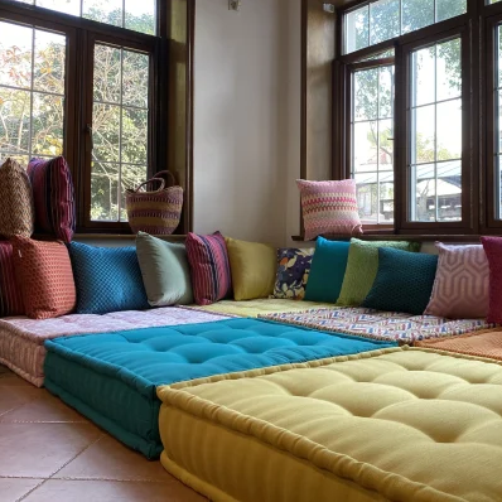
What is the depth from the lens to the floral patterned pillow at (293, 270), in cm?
393.9
